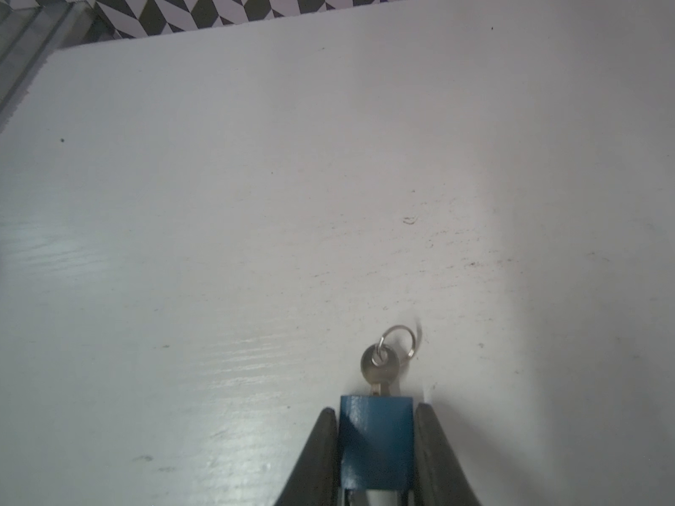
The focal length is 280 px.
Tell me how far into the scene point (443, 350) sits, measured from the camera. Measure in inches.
4.0 in.
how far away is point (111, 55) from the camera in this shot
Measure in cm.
The camera is 23.7 cm from point (111, 55).
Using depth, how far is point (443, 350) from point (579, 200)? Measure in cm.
About 9.1 cm, straight-line.
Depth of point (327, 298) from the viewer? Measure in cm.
11.9 cm.
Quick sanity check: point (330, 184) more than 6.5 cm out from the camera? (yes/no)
Yes.
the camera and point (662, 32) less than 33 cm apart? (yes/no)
Yes.
